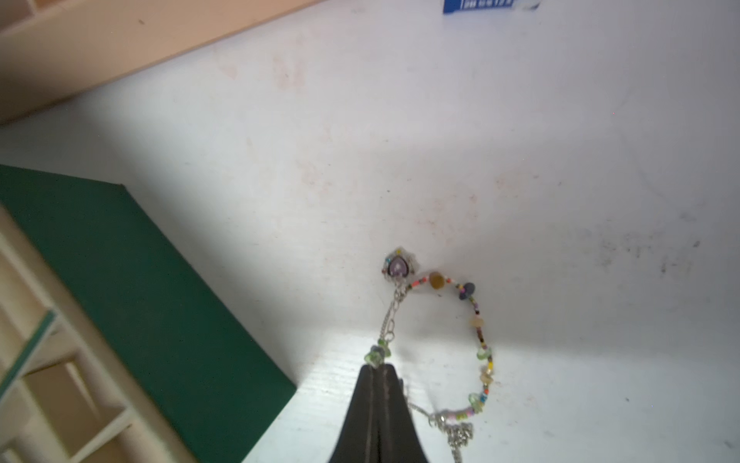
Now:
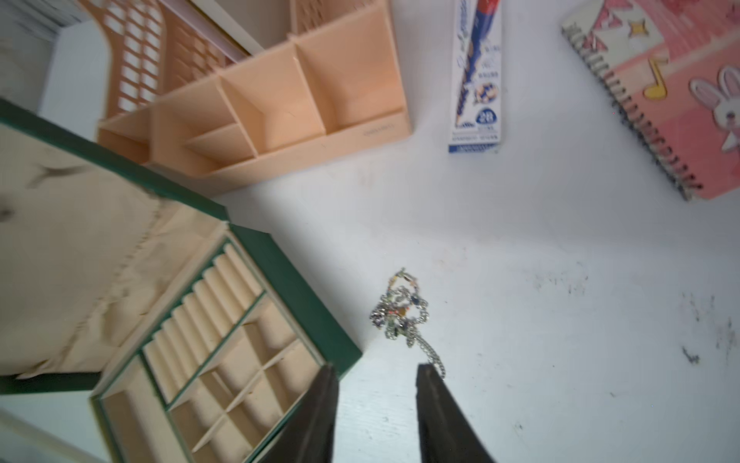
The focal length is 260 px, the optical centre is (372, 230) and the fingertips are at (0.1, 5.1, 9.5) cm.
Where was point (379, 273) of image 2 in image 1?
[321, 248]
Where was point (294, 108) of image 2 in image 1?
out of view
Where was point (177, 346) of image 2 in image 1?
out of view
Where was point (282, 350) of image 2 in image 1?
[122, 414]
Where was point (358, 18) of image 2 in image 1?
out of view
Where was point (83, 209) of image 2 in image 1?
out of view
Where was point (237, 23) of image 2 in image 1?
out of view
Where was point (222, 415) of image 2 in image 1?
out of view
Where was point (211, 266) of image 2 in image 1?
out of view
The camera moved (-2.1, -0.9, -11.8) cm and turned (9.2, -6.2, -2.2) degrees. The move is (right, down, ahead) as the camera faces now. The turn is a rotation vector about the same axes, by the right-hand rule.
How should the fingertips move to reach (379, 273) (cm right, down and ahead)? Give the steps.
Match in image 1: (321, 248)
Lens distortion: small
Without the rotation = (321, 248) rotated by (-9.2, 6.2, 2.2) degrees = (347, 289)
Disparity in x = 347 - 379 = -32 px
Pixels from centre = 347 - 372 = -25 px
Depth = (focal length * move right - pixels from centre * move ahead) / disparity = (260 * (-2.1) - (-25) * (-11.8)) / (-32) = (-546 - 295) / (-32) = -841 / (-32) = 26.3 cm
Right of the camera ~ 0.7 cm
Down from the camera ~ 4.1 cm
From the fingertips = (right, down, depth) - fingertips = (0.7, 4.1, 26.3) - (0.1, 5.1, 9.5) = (0.6, -1.0, 16.8) cm
Would the fingertips close on that exact spot? no
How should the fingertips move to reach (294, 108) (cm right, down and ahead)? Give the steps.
Match in image 1: out of view, so can't triangulate
Depth by eye ~ 28.1 cm
Right of the camera ~ -8.4 cm
Down from the camera ~ -12.2 cm
From the fingertips = (right, down, depth) - fingertips = (-8.4, -12.2, 28.1) - (0.1, 5.1, 9.5) = (-8.5, -17.3, 18.6) cm
Would the fingertips close on that exact spot? no
